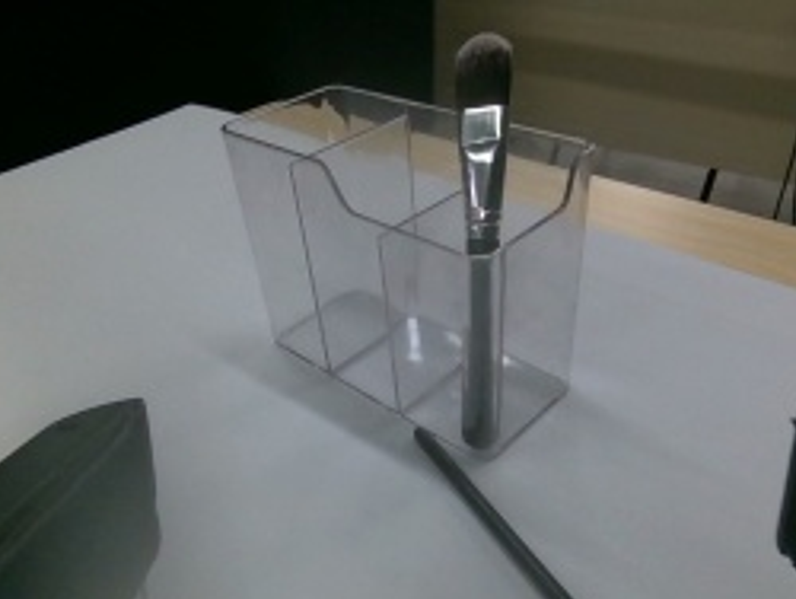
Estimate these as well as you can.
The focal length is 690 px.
depth of the thin dark brush at column 485, row 55
(in centimetres) Roughly is fine. Digits only.
23
Test: the organiser at column 345, row 154 width greater than 7 cm?
Yes
Estimate, in the real 3D scene, the distance from the organiser at column 345, row 154 to the thin dark brush at column 485, row 55. (in centimetres) Roughly is fine. Digits only.
6
